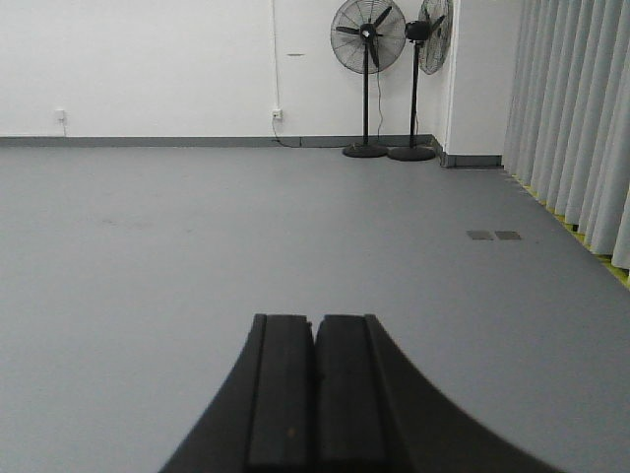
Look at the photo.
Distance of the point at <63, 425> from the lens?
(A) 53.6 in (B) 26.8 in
A

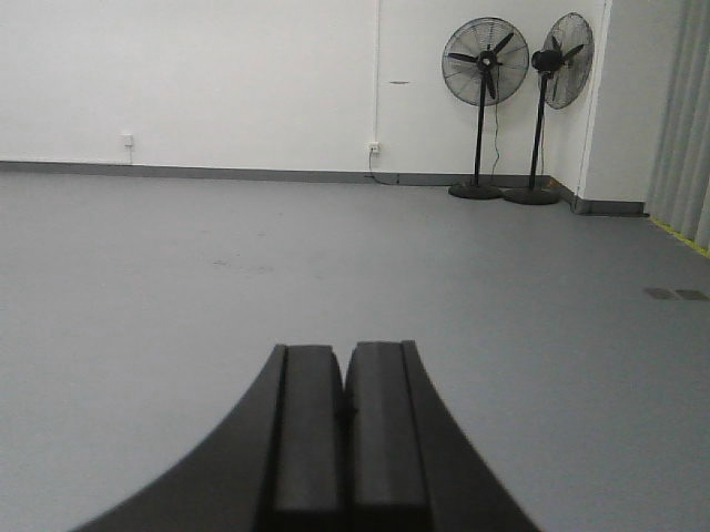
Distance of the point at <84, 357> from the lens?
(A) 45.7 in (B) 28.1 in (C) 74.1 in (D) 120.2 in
C

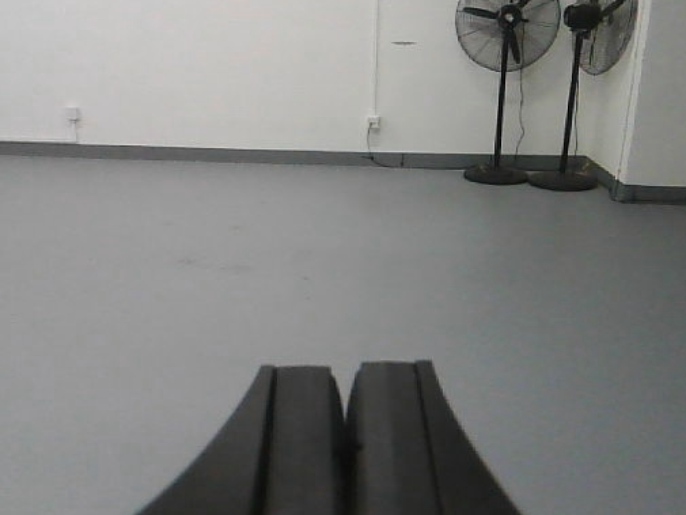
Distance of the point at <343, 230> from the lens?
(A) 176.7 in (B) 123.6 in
B

